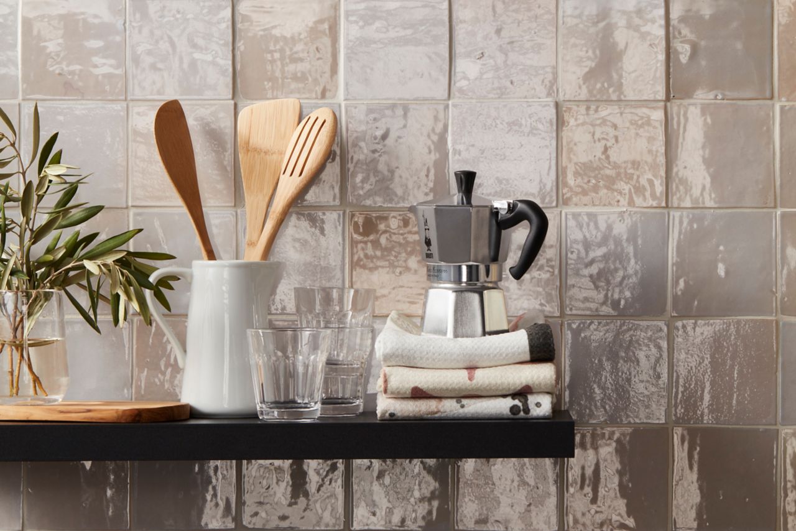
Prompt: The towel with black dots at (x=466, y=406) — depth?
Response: about 1051 mm

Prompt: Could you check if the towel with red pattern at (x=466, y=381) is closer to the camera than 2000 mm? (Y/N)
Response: Y

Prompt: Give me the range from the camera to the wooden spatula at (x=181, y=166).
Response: about 1170 mm

